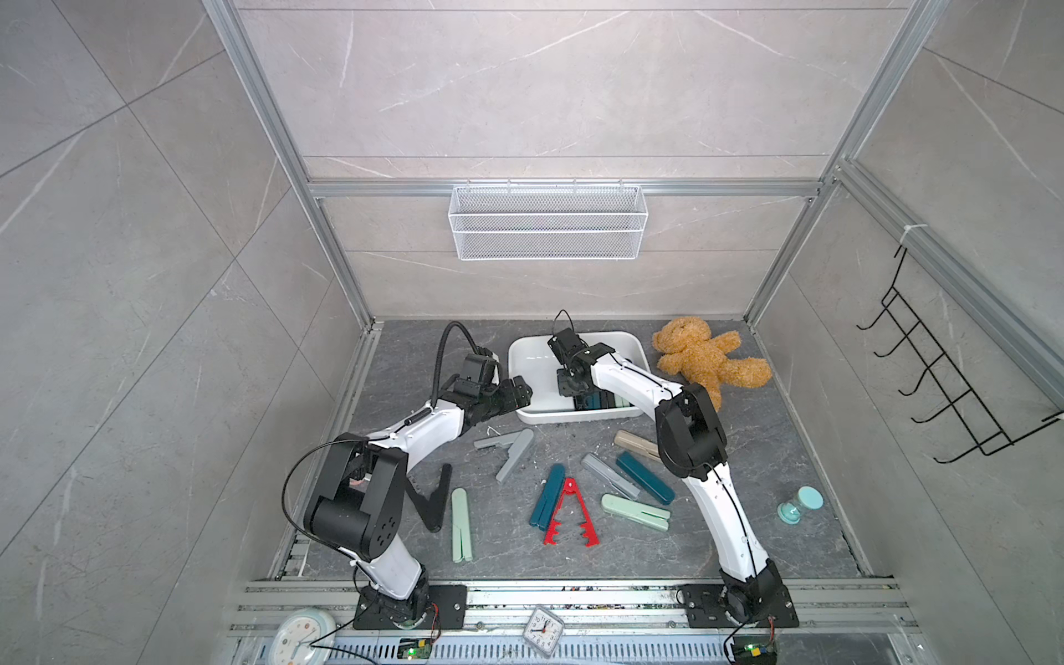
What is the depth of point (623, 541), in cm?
83.2
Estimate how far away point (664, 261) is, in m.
1.114
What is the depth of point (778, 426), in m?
1.006
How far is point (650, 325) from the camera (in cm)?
122.1
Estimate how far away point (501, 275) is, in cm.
116.3
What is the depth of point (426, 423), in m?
0.589
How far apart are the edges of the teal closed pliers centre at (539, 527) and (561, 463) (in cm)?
14.5
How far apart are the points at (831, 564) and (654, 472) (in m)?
0.371
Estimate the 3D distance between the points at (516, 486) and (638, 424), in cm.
33.9
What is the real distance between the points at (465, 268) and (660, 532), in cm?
81.7
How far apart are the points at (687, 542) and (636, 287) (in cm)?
68.0
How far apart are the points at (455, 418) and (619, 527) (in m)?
0.444
